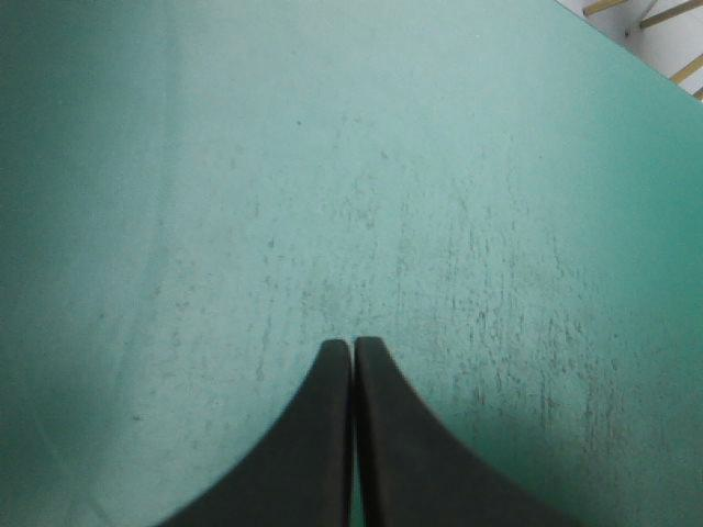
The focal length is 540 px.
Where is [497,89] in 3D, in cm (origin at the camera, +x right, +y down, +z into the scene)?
(12.9, -12.7, 47.0)

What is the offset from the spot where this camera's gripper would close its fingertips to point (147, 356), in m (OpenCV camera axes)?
(-0.100, 0.028, 0.150)

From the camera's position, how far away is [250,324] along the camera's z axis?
301 mm

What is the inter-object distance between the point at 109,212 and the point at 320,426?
0.230m

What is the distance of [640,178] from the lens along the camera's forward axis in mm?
557

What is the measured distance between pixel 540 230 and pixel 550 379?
12.1cm

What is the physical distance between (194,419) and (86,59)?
0.196 meters

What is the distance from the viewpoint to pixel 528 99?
490 mm

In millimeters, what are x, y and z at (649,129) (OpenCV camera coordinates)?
(326, -116, 591)

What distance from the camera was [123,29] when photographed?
30.4cm

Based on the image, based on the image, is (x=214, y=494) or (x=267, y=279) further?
(x=267, y=279)

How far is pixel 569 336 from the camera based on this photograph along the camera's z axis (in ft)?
1.444

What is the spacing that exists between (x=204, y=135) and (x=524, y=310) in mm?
269

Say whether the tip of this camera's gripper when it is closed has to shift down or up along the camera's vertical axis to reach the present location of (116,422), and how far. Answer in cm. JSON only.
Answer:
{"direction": "down", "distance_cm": 5.5}

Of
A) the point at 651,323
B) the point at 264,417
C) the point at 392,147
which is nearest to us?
the point at 264,417

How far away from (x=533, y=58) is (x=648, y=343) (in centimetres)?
28.0

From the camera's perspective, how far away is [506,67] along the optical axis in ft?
1.592

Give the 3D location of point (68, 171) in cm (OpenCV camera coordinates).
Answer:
(-13.8, -3.2, 27.1)

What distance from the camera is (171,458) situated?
0.867 feet

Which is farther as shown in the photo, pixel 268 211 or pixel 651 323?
pixel 651 323

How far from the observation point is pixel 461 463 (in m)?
0.071

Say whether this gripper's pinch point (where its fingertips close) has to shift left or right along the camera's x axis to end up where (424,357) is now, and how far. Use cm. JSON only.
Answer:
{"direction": "right", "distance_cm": 4.9}

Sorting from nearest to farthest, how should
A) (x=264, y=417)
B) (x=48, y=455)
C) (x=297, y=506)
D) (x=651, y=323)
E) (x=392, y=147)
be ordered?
(x=297, y=506)
(x=48, y=455)
(x=264, y=417)
(x=392, y=147)
(x=651, y=323)

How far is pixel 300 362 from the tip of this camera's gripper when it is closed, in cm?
19.8

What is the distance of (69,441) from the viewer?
24.4 cm

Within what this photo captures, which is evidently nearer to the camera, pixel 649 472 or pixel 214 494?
pixel 214 494

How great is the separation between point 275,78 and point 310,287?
0.448ft
